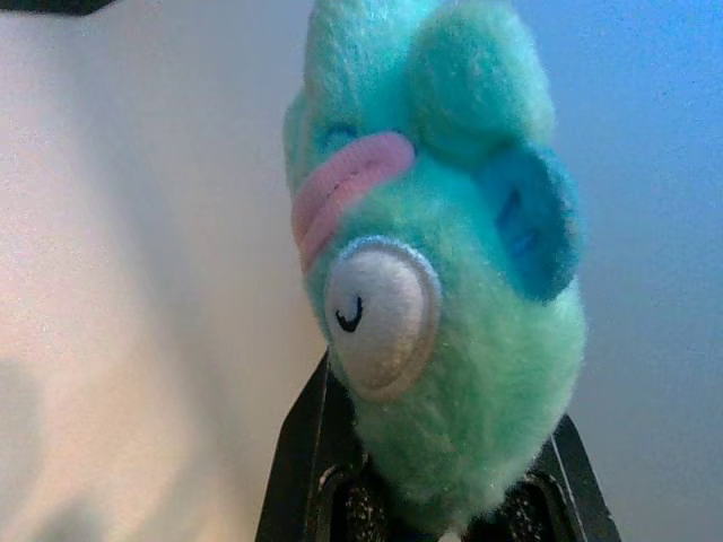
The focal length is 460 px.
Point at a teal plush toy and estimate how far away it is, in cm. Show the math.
Location: (435, 260)
Edge pixels: (303, 275), (580, 244)
Apparent span = √((580 - 303)² + (275 - 244)²) = 279 px
Physical span ≈ 3.9 cm
Depth = focal length · physical span / apparent span = 460 · 3.9 / 279 = 6.4 cm
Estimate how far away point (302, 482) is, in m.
0.063
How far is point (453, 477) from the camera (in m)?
0.060
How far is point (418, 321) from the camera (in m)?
0.058
